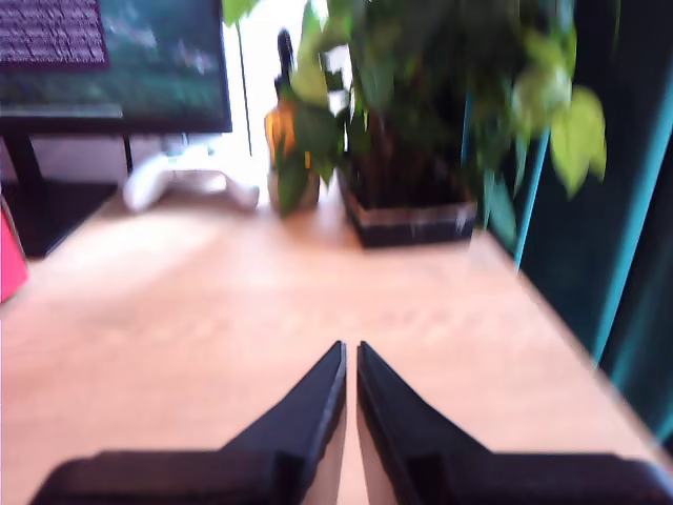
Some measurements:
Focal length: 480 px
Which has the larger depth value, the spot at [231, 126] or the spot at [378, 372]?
spot at [231, 126]
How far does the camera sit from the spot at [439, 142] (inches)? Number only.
17.7
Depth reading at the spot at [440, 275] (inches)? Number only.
17.3
